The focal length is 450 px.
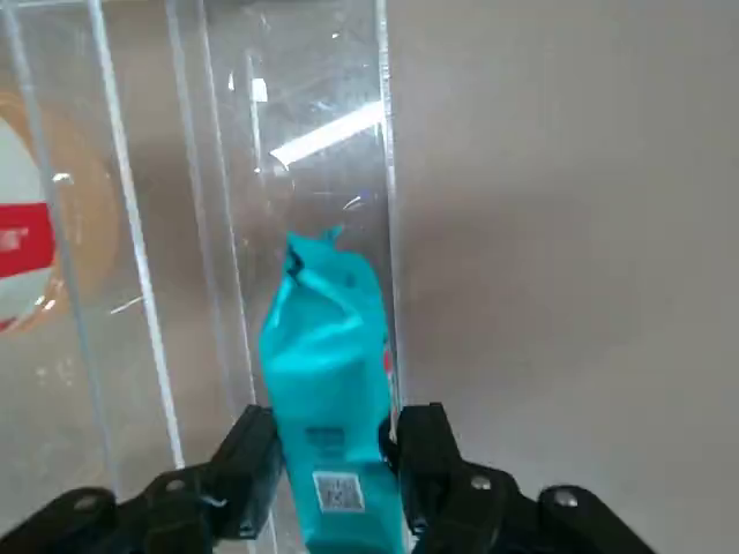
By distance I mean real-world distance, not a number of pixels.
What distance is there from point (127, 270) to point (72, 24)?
0.338 ft

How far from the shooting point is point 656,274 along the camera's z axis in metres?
0.200

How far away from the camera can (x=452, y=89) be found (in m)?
0.185

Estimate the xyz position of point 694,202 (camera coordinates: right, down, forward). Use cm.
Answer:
(14.0, -3.5, 19.3)

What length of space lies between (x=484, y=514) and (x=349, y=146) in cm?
15.0

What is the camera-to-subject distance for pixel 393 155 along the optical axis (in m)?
0.191

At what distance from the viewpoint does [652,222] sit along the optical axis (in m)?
0.195

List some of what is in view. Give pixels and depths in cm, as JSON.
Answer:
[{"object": "potato chips", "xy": [329, 381], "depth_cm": 11.7}]

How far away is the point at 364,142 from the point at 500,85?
6.1 centimetres

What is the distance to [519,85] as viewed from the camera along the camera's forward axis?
7.26 inches

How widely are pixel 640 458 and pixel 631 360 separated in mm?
54

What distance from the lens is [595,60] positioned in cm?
18.1

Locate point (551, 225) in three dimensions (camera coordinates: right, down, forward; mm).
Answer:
(79, -25, 196)

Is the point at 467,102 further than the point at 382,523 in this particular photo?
Yes

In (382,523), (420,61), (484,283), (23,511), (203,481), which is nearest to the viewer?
(203,481)

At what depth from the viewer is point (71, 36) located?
0.182m

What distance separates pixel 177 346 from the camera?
0.212m

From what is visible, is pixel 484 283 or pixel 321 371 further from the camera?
pixel 484 283
